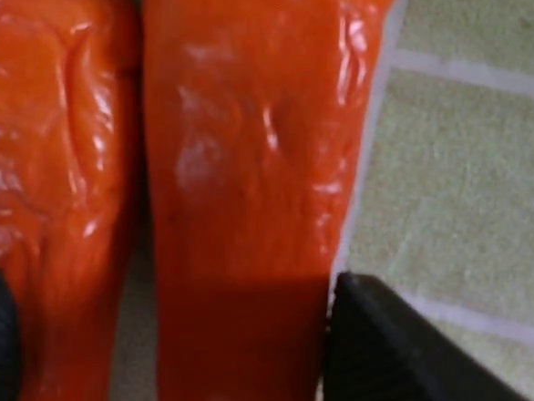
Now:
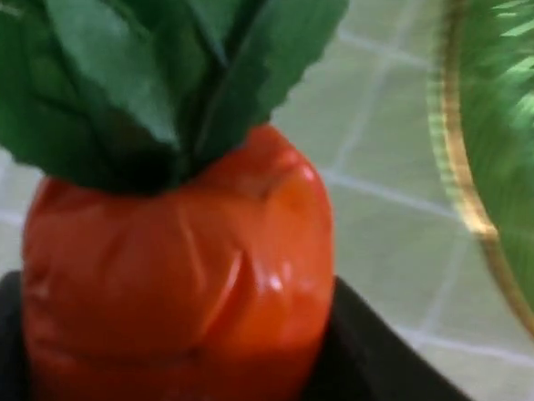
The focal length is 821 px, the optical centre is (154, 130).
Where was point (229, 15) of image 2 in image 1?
moved
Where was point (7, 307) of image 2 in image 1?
on the gripper
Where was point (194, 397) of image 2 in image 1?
moved
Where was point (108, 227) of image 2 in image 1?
moved
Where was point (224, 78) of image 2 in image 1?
moved
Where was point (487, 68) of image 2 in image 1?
out of view
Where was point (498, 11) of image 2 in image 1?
out of view
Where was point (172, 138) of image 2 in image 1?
moved
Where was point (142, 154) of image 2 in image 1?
moved
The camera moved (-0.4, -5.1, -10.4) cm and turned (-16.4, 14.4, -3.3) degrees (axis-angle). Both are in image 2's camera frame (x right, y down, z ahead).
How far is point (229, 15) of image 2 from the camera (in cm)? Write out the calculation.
Match in image 1: it moved, so can't triangulate
Depth ≈ 8.5 cm
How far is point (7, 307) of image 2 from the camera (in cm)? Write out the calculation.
Match in image 1: it moves with the camera, so can't triangulate
Depth ≈ 10.2 cm
